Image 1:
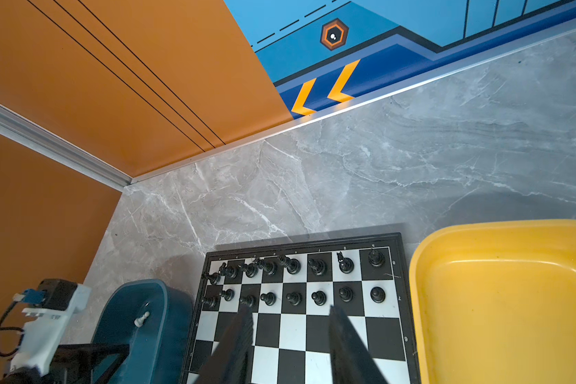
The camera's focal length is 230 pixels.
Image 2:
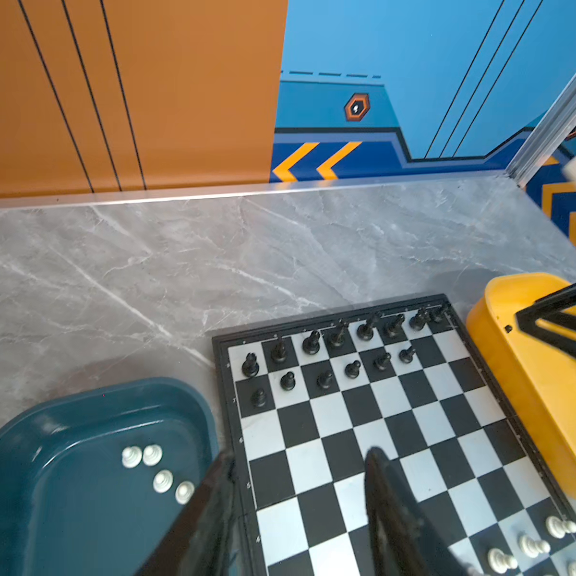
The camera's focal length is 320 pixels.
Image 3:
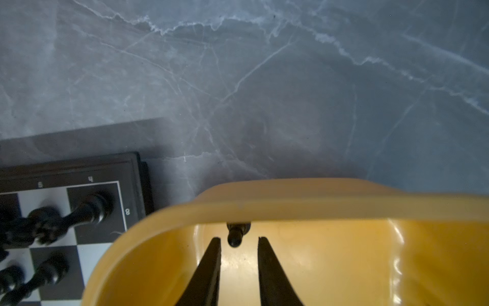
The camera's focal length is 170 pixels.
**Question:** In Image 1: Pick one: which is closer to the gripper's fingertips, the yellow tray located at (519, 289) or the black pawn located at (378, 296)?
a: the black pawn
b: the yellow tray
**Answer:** a: the black pawn

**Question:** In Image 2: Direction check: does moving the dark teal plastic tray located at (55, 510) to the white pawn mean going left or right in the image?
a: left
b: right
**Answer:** b: right

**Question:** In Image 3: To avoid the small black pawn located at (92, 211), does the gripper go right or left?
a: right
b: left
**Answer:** a: right

